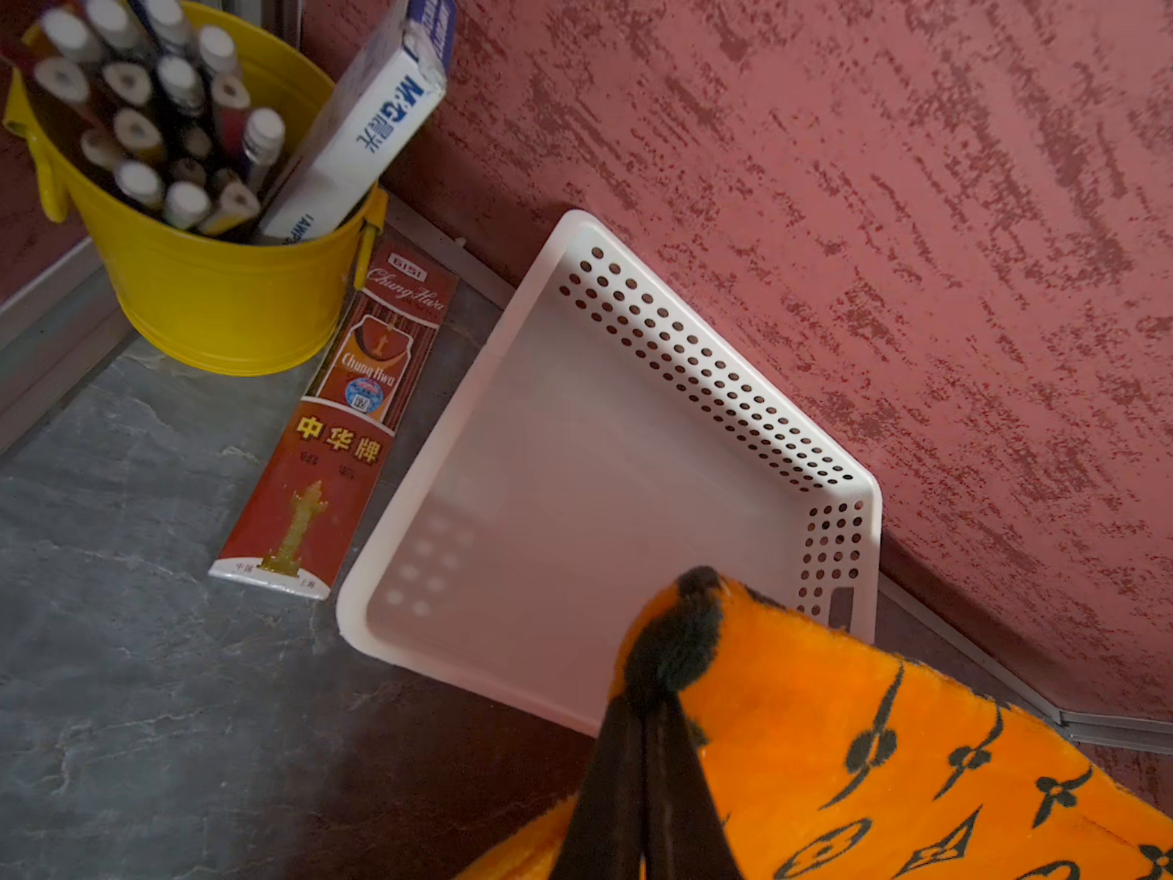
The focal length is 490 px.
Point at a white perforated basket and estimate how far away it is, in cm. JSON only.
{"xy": [616, 460], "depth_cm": 37.6}
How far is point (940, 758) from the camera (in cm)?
17.0
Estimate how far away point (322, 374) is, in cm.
26.2
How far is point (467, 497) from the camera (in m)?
0.302
